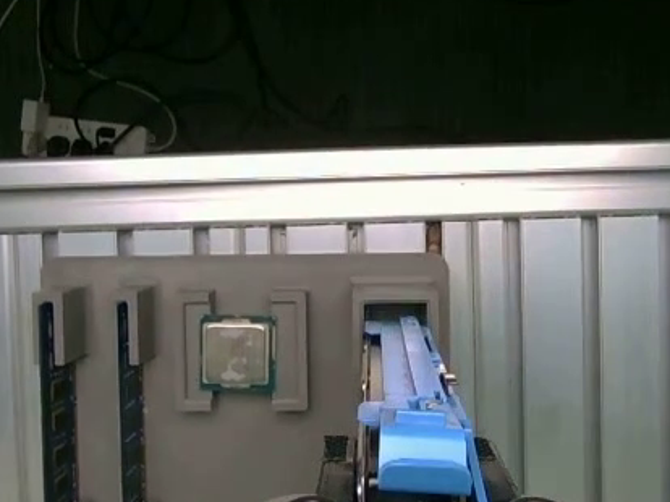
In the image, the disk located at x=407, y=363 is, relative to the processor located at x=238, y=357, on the right.
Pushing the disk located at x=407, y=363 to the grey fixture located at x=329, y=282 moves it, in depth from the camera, farther
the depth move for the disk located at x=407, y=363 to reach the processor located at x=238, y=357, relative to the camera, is farther
